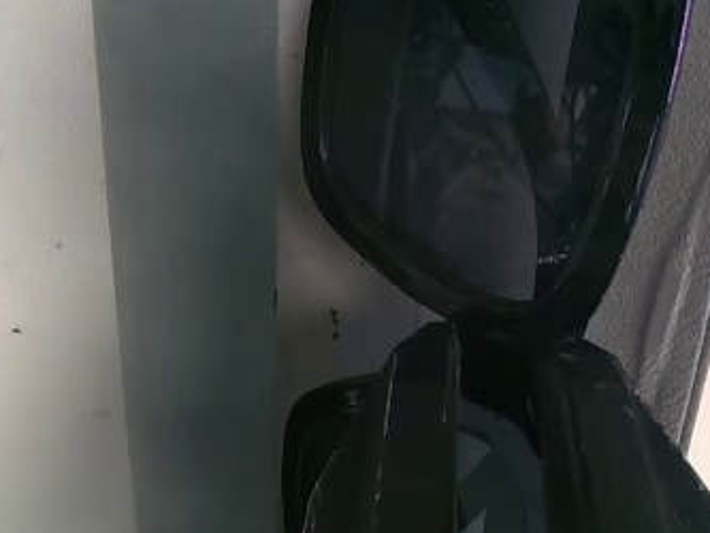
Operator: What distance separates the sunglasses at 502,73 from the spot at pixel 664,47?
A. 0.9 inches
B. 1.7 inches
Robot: A
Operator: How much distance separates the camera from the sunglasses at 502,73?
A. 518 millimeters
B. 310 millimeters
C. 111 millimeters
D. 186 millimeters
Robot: C
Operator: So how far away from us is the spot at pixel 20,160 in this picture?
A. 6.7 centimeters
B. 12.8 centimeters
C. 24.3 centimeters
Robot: B
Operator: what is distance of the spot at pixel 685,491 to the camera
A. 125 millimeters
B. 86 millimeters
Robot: B
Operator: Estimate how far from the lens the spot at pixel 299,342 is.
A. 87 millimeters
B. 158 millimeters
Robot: B
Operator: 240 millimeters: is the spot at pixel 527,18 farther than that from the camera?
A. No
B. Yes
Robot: A
